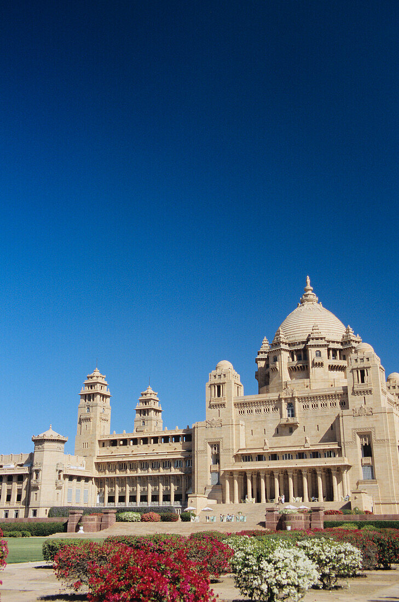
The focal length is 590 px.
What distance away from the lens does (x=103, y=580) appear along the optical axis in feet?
54.3

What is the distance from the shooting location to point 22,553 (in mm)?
39688

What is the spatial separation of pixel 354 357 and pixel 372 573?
53169 millimetres

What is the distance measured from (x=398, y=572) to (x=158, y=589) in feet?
60.3

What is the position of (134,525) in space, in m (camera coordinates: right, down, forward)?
(-6.41, 22.07, 58.34)

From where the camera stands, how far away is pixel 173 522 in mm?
61250

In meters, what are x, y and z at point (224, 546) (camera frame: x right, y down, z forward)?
(1.01, 10.05, 24.20)

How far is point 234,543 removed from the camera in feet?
80.1

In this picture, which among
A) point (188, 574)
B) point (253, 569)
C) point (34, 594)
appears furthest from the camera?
point (34, 594)

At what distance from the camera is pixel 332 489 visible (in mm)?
74812

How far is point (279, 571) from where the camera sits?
60.8 feet

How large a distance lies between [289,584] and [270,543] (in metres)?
1.67

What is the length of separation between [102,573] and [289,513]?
109 feet

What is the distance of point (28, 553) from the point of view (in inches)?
1544

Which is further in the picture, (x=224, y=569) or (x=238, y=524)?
(x=238, y=524)

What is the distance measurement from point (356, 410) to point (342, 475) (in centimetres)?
850

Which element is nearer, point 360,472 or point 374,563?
point 374,563

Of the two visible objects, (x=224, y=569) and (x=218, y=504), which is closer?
(x=224, y=569)

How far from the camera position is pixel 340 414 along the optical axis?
255 ft

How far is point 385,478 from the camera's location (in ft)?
234

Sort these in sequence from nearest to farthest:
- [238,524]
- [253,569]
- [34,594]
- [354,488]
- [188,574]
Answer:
[188,574] < [253,569] < [34,594] < [238,524] < [354,488]

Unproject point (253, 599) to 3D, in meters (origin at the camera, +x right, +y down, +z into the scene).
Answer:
(1.80, 10.01, 19.86)

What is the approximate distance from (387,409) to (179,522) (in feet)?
102
